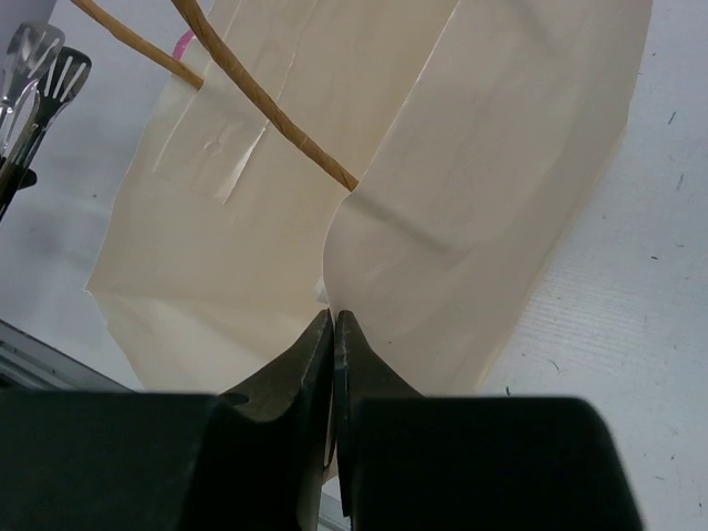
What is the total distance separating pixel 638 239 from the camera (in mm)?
367

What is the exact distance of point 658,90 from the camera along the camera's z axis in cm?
38.2

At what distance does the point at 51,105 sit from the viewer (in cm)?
40.1

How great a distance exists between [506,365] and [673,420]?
13.0 centimetres

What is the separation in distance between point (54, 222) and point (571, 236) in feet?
2.169

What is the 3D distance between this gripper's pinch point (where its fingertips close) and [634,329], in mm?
318

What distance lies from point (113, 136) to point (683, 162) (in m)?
0.669

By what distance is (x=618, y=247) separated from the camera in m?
0.371

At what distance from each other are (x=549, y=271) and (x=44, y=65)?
487 millimetres

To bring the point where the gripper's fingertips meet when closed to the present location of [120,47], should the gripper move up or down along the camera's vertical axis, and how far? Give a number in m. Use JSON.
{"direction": "up", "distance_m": 0.349}

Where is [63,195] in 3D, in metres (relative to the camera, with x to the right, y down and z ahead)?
(-0.417, -0.110, 0.614)

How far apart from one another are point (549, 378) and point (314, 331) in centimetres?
31.8

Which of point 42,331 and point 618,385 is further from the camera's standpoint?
point 42,331

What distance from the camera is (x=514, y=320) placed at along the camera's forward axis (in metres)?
0.381

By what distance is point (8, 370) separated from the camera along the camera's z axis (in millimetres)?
581

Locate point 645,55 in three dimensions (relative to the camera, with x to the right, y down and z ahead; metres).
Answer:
(0.266, -0.197, 0.391)

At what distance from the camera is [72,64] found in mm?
400

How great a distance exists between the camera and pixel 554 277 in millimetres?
384

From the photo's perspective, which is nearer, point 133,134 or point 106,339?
point 106,339

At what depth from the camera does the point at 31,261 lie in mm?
612

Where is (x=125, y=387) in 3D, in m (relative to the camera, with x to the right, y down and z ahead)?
(-0.275, 0.139, 0.516)

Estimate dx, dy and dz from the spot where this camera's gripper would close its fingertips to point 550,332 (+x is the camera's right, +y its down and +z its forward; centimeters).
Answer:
(17.8, 3.6, 22.8)

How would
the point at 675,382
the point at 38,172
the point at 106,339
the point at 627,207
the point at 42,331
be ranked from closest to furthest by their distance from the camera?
the point at 675,382
the point at 627,207
the point at 106,339
the point at 42,331
the point at 38,172

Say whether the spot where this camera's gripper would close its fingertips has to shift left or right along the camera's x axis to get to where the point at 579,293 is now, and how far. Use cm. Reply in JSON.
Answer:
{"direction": "right", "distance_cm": 20.2}

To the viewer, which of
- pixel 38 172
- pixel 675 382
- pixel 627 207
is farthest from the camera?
pixel 38 172

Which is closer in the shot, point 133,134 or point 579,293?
point 579,293

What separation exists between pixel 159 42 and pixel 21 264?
37.5cm
